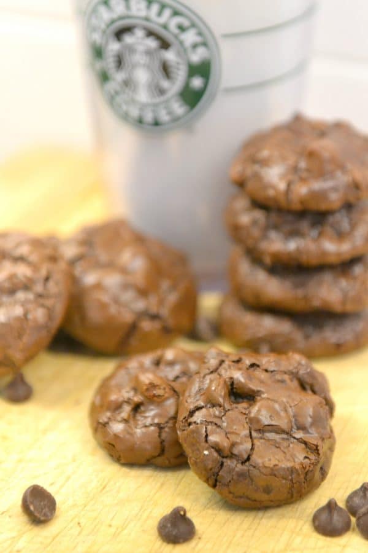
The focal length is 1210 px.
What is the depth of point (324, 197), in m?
0.409
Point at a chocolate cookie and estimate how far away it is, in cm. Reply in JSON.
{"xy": [258, 427], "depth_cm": 36.6}
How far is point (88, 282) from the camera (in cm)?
43.8
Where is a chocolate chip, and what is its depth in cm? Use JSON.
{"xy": [38, 504], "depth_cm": 36.7}
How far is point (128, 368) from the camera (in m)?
0.403
